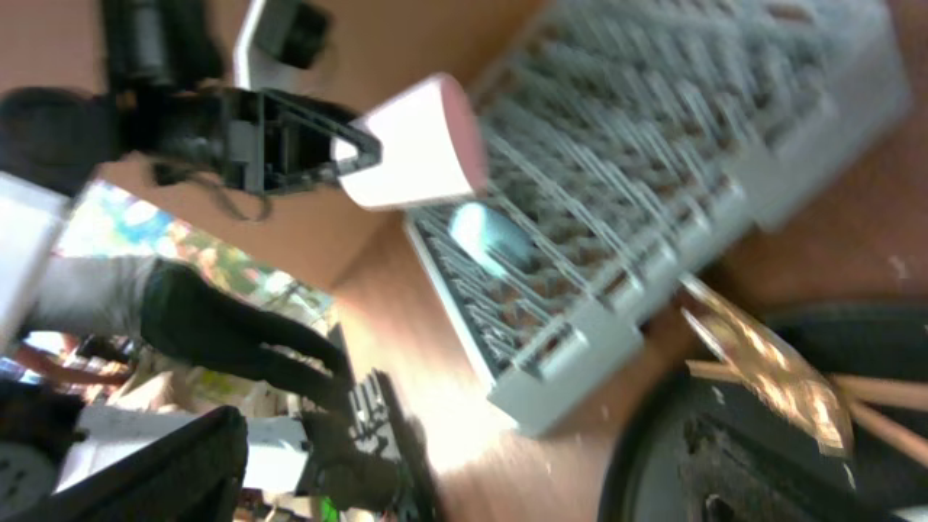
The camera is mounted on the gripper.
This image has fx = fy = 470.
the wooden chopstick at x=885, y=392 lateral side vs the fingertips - right
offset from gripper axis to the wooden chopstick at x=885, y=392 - right by 29.6 cm, down by 14.9 cm
